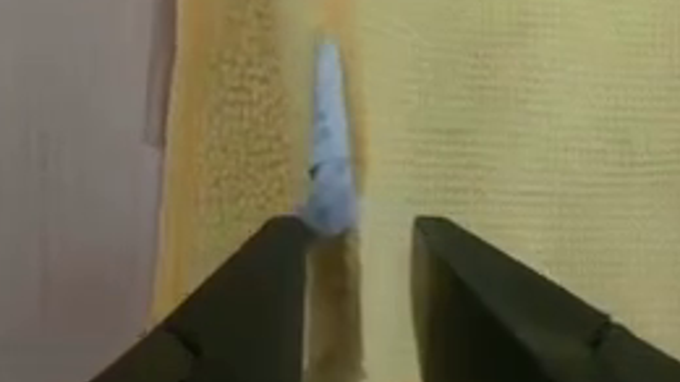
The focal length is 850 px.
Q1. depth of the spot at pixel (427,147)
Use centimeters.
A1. 14.5 cm

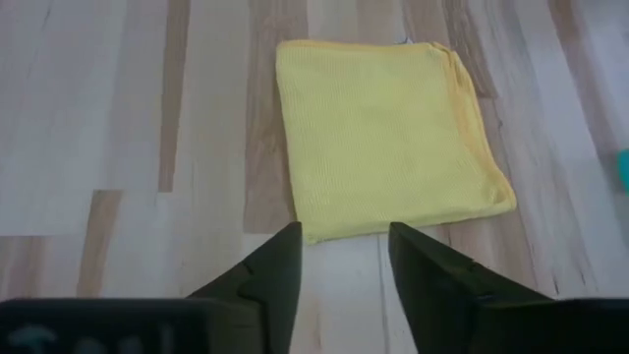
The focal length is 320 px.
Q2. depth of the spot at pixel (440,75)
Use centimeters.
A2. 26.8 cm

